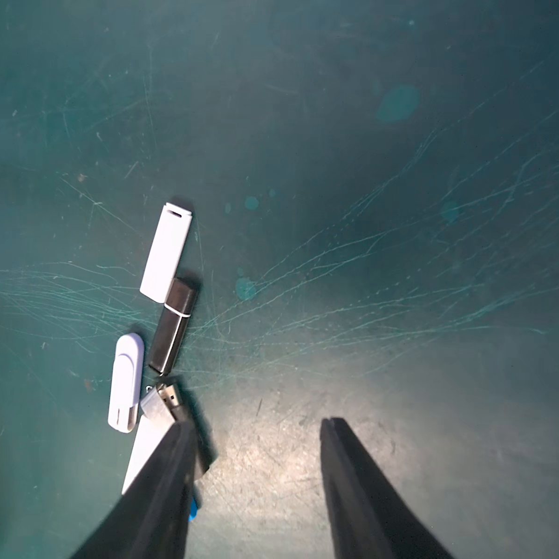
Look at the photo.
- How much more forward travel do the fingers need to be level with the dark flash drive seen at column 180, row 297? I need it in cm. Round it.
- 10 cm forward.
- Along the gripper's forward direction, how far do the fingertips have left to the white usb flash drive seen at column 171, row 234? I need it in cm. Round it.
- 12 cm from the fingertips.
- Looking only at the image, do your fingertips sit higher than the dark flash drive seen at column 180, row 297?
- No.
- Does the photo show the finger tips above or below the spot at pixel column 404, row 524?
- In the photo, the finger tips are above the spot at pixel column 404, row 524.
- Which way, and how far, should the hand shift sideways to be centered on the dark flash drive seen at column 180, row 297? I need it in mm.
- Estimate: 43 mm left.
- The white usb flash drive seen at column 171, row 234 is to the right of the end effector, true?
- no
